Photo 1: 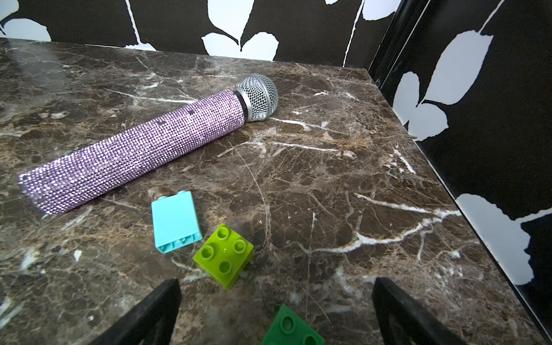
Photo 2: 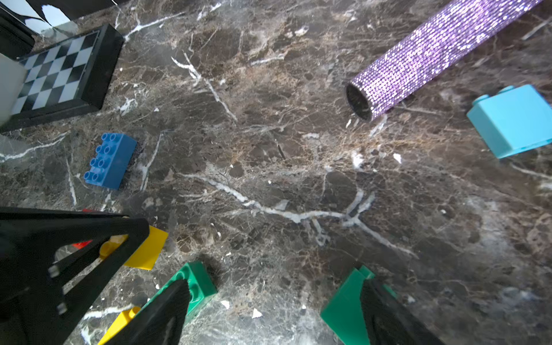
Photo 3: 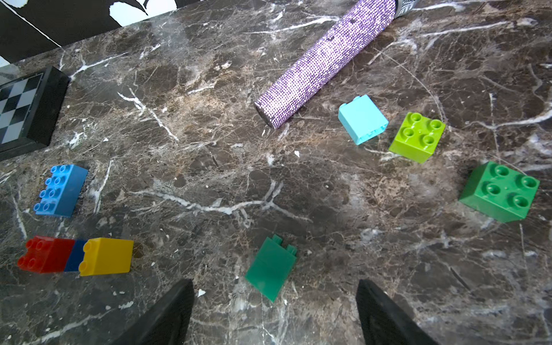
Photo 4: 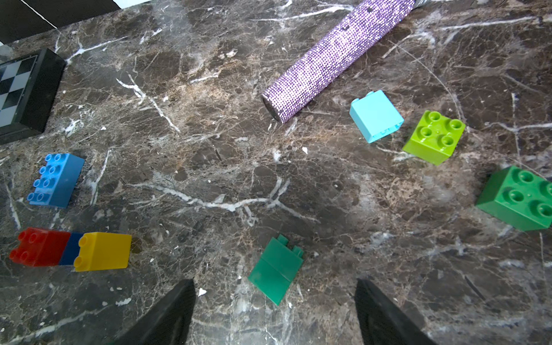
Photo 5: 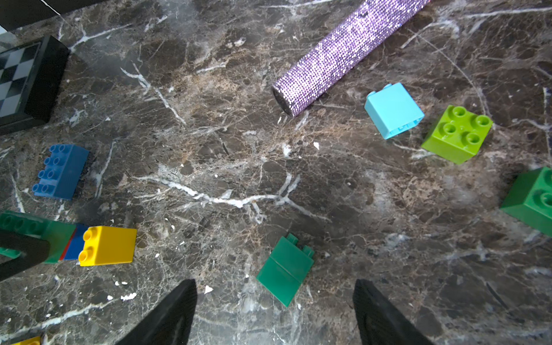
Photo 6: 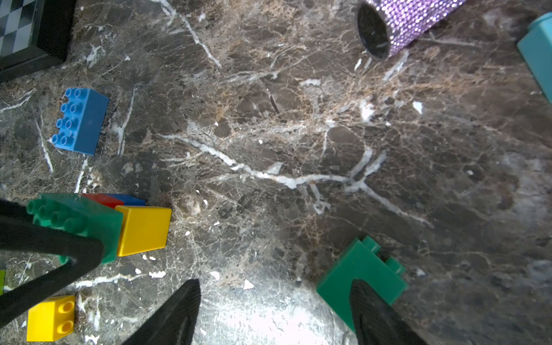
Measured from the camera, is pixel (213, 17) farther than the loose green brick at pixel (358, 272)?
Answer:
Yes.
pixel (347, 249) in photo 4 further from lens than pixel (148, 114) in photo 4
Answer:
No.
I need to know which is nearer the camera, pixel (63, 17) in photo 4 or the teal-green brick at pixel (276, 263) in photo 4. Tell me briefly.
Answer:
The nearer one is the teal-green brick at pixel (276, 263) in photo 4.
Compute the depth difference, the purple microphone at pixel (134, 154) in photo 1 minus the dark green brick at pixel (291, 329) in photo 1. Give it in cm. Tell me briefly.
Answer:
It's 4.6 centimeters farther away.
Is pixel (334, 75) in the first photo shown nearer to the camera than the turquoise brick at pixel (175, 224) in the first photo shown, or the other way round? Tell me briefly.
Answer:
That's the turquoise brick at pixel (175, 224) in the first photo shown.
